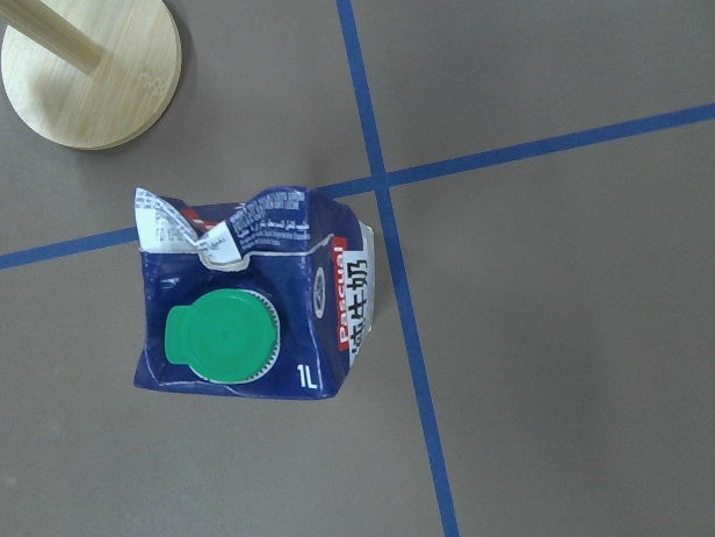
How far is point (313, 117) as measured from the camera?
0.36 metres

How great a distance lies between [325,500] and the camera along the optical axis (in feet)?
1.18

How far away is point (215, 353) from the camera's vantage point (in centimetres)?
17.2

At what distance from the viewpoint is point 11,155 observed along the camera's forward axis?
38.9 cm

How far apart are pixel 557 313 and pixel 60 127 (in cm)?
35.7

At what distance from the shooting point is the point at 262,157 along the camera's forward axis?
0.37 meters

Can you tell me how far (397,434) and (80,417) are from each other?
0.22 metres

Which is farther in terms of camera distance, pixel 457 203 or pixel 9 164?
pixel 9 164

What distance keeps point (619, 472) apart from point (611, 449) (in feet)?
0.05

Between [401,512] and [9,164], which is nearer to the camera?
[401,512]

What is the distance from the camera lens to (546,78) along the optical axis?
0.35m

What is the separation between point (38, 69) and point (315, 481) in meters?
0.34

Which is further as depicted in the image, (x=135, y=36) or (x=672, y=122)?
(x=135, y=36)

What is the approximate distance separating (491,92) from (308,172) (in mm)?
132

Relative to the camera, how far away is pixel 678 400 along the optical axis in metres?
0.34

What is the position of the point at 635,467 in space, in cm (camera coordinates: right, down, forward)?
(17.8, 12.7, 34.2)

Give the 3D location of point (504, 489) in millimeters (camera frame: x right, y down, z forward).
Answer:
(95, 143, 348)

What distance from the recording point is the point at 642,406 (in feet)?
1.12

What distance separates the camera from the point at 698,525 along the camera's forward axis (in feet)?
1.11

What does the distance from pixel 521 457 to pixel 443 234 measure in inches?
6.01

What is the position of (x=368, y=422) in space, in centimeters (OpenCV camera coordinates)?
(0.7, 10.1, 35.6)
